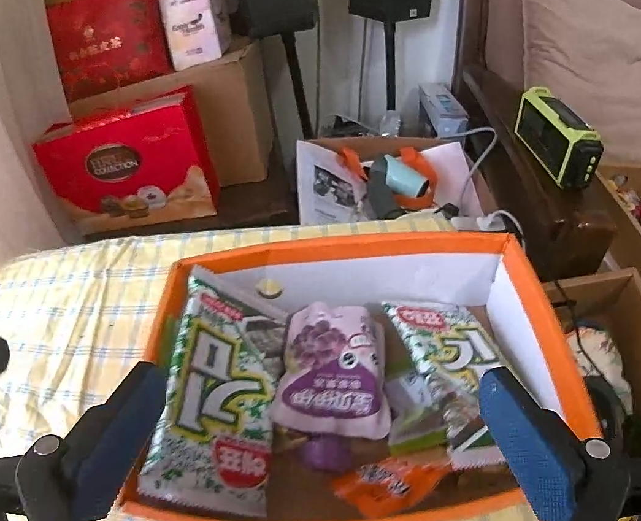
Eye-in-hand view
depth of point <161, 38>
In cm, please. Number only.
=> 55
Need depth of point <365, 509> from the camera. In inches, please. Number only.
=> 6
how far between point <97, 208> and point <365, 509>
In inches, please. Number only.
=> 28
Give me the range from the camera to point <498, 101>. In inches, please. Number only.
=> 26
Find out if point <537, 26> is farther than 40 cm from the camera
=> yes
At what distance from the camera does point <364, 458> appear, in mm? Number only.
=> 204
